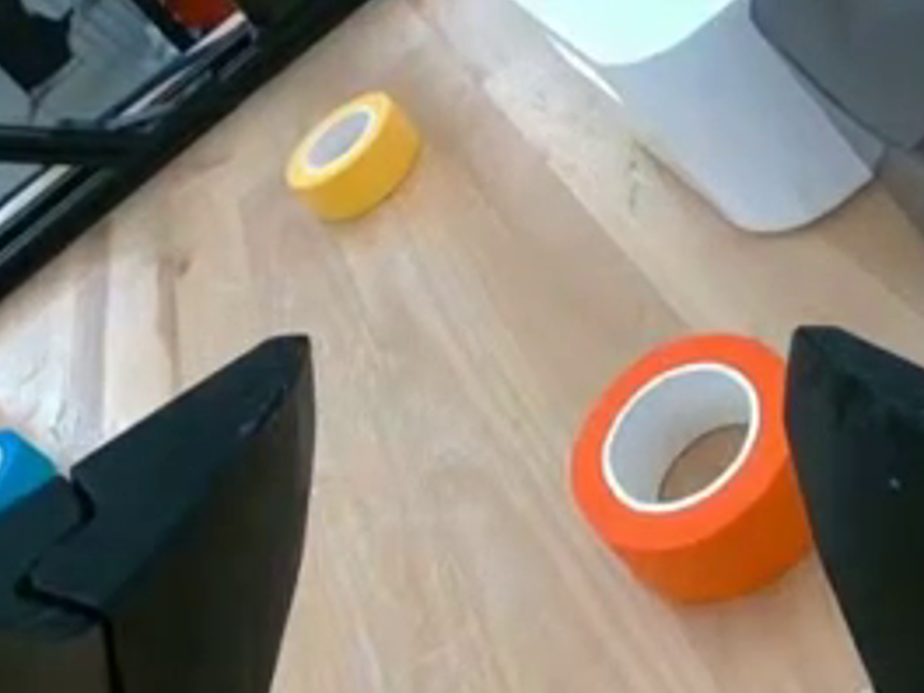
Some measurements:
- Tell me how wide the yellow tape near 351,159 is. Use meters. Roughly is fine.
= 0.06
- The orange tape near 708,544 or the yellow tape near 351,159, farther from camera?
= yellow tape
